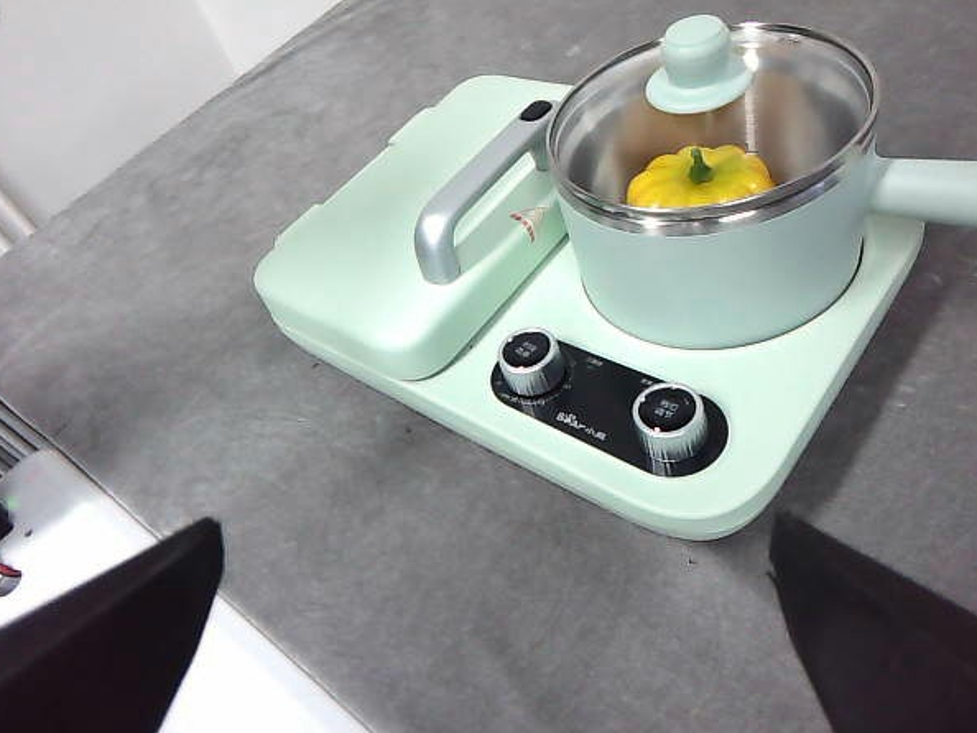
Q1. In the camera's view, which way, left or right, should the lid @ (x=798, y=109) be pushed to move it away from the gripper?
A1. right

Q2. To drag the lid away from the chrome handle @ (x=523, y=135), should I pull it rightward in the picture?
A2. yes

